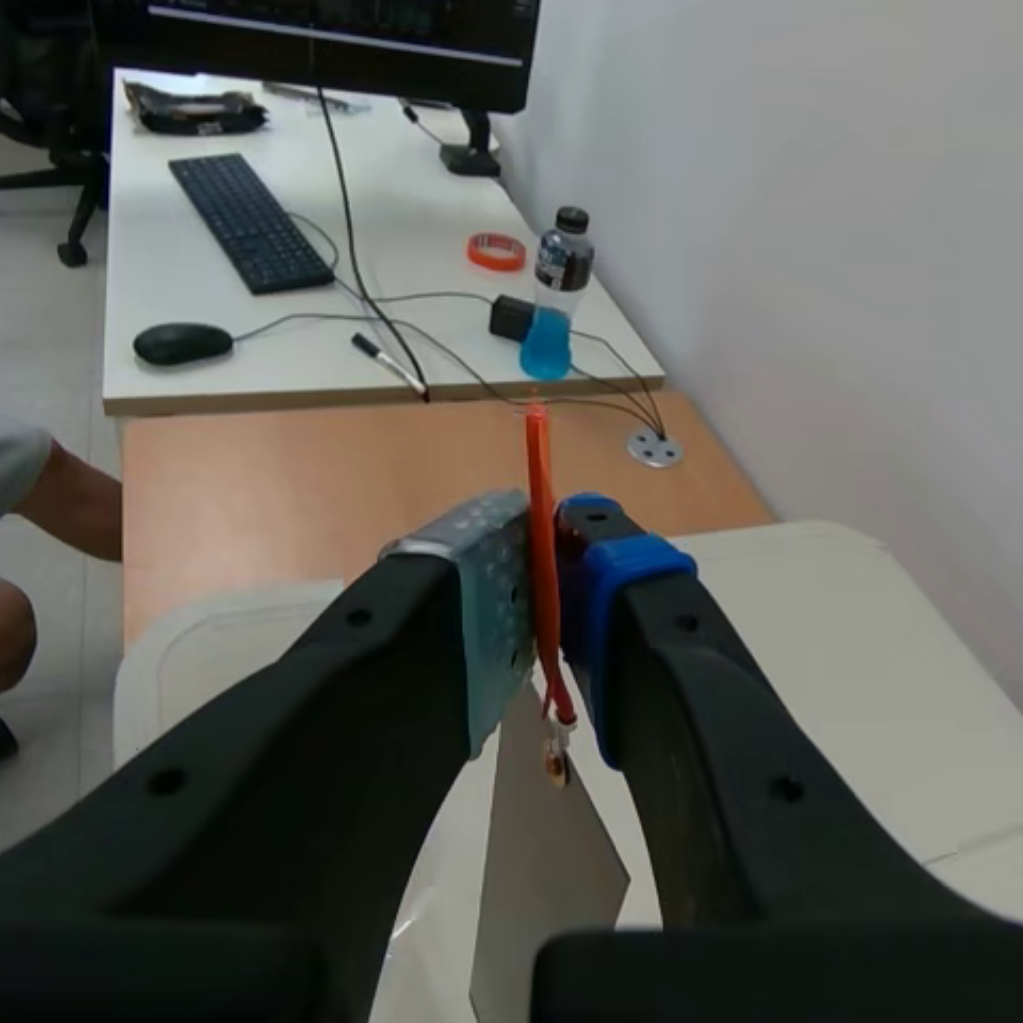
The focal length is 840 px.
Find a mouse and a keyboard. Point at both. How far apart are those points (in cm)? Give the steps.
Mouse: at (186, 344), depth: about 96.2 cm
Keyboard: at (250, 220), depth: about 120.3 cm
Gap in the image plane: about 23.0 cm
Depth gap = 120.3 - 96.2 = 24.1 cm
Total distance = sqrt(gap in the image plane^2 + depth gap^2) = sqrt(23.0^2 + 24.1^2) = 33.3 cm
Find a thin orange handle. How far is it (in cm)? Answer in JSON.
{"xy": [540, 533], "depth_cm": 12.1}
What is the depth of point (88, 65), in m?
1.989
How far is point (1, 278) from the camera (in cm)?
212.3
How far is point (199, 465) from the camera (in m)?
0.866
